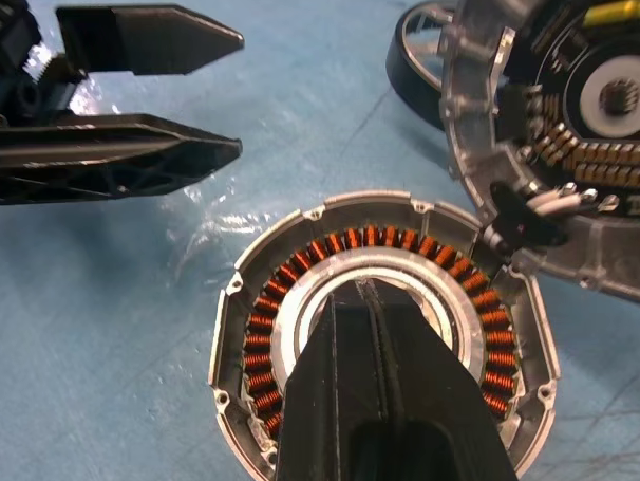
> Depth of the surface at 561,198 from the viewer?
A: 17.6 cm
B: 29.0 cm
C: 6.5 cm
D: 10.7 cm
D: 10.7 cm
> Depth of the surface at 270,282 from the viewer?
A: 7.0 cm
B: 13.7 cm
B: 13.7 cm
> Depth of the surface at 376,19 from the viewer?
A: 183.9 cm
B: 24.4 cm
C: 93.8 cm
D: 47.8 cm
B: 24.4 cm
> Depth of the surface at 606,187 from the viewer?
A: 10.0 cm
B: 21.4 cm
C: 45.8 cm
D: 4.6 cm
A: 10.0 cm
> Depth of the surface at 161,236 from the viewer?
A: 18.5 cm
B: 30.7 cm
A: 18.5 cm
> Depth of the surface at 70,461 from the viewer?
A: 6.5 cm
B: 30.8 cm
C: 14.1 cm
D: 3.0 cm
C: 14.1 cm
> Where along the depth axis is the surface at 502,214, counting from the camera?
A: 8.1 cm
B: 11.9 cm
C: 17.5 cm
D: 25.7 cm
B: 11.9 cm
